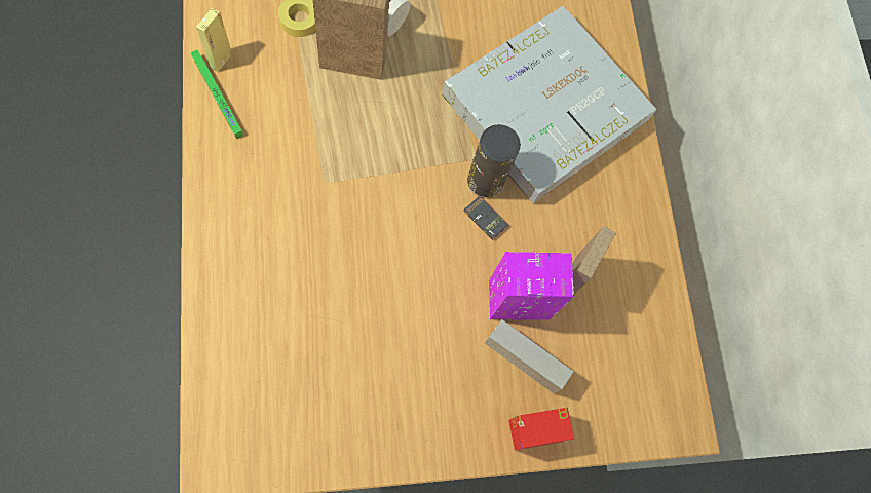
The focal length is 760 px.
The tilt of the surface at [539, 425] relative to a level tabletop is 0°.
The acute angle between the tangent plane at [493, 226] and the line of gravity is 90°.
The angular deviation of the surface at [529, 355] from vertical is 90°.
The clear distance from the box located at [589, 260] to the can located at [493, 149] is 14.3cm.
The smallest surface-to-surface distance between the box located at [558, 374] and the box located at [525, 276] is 0.9cm.
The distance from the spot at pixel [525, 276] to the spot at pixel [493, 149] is 17.2cm.
